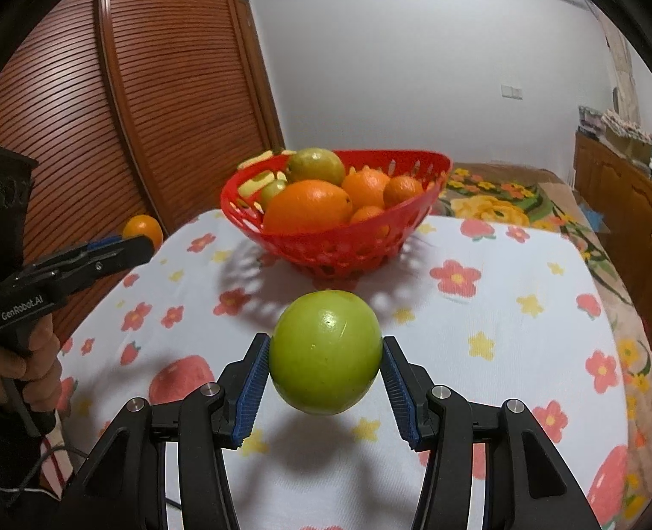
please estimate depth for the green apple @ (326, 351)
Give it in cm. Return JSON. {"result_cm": 9.7}
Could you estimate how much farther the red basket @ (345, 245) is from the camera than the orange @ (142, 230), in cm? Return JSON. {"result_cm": 5.8}
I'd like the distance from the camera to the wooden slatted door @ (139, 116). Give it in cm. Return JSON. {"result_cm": 61.1}
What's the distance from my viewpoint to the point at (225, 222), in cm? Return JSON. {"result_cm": 45.3}
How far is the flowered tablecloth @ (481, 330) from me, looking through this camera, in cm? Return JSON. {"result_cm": 19.1}
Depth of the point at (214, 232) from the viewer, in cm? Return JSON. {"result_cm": 43.1}
